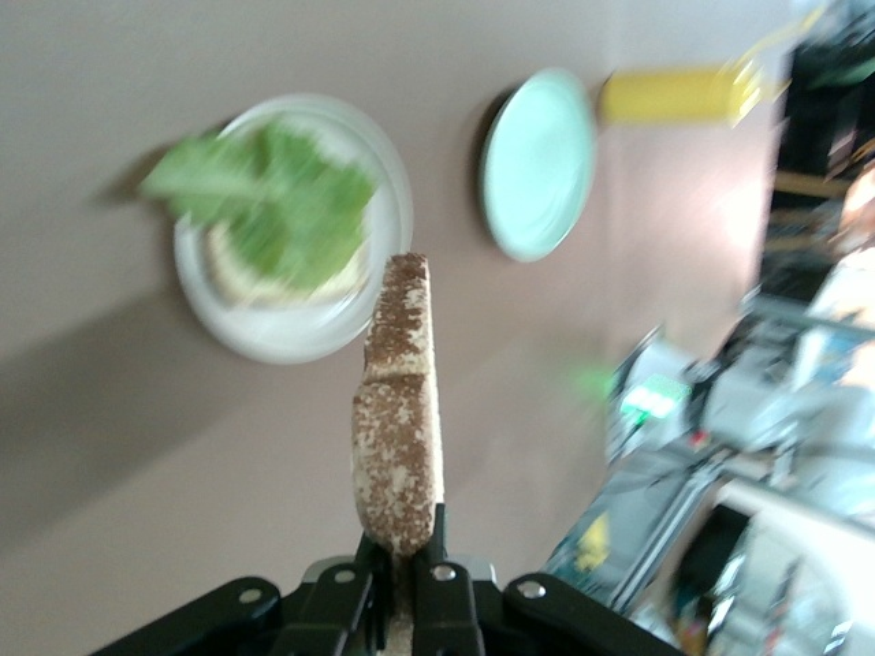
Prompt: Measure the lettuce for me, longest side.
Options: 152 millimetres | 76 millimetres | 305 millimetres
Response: 152 millimetres

